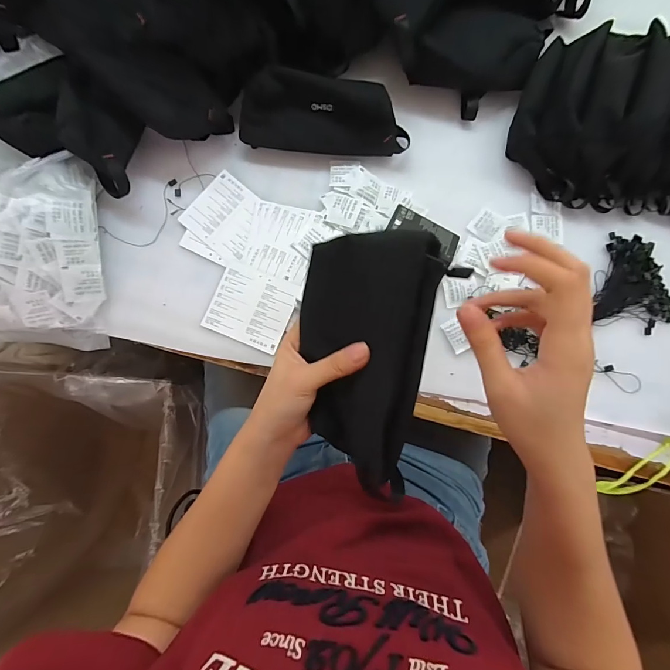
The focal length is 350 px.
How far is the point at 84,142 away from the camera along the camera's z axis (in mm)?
406

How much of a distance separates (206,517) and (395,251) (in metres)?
0.27

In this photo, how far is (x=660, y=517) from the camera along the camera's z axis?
0.85 meters

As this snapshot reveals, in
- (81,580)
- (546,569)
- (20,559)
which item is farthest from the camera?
(81,580)

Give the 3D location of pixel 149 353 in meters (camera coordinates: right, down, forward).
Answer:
(-0.345, 0.032, 0.675)

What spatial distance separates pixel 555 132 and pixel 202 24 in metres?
0.42

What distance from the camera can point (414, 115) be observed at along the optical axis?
45.9cm

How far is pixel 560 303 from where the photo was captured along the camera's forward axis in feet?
0.64

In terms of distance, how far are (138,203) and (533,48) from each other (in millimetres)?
548

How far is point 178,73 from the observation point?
400 mm

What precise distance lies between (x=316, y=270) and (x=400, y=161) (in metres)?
0.30

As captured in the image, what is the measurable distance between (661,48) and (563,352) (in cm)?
45.3

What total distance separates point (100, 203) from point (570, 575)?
61.0 cm

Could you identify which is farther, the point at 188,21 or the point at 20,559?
the point at 20,559

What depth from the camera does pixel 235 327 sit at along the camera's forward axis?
0.44m

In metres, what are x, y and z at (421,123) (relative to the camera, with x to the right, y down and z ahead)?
(0.118, -0.287, 0.460)

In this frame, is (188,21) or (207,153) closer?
(188,21)

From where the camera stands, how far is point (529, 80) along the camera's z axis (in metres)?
0.42

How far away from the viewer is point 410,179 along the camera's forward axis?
455 millimetres

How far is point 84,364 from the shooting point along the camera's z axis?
626 mm

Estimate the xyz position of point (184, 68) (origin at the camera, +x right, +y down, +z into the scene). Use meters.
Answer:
(-0.172, -0.306, 0.396)

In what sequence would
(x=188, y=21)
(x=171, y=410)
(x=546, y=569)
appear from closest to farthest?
(x=546, y=569) → (x=188, y=21) → (x=171, y=410)

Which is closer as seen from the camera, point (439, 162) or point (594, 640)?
point (594, 640)
